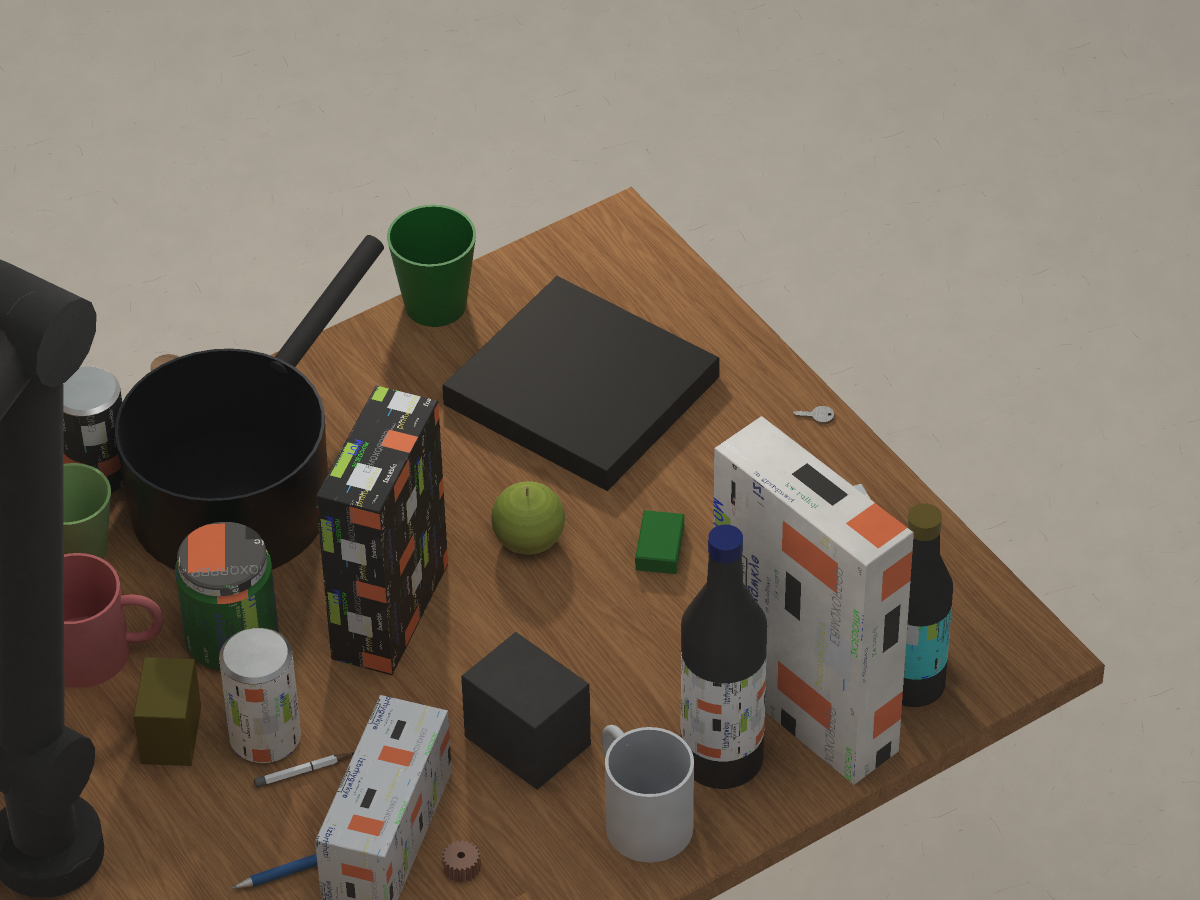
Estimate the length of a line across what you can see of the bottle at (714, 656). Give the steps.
True size ≈ 7.5 cm
Endpoints: (681, 656), (766, 656)
Size in pixels = 766 - 681 = 85 px
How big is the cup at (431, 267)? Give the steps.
True size ≈ 12.2 cm
Endpoints: (431, 205), (431, 326)
Size in pixels = 326 - 205 = 121 px
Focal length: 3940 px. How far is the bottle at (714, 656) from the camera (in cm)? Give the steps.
Distance = focal length * true size / size in pixels = 3940 * 7.5 / 85 = 347.6 cm
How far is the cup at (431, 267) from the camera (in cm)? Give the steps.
Distance = focal length * true size / size in pixels = 3940 * 12.2 / 121 = 397.3 cm
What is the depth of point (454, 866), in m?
3.504
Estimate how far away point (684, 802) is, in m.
3.489
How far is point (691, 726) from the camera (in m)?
3.540
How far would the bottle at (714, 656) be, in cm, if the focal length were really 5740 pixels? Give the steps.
Distance = focal length * true size / size in pixels = 5740 * 7.5 / 85 = 506.5 cm
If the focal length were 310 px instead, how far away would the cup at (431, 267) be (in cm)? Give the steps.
Distance = focal length * true size / size in pixels = 310 * 12.2 / 121 = 31.3 cm
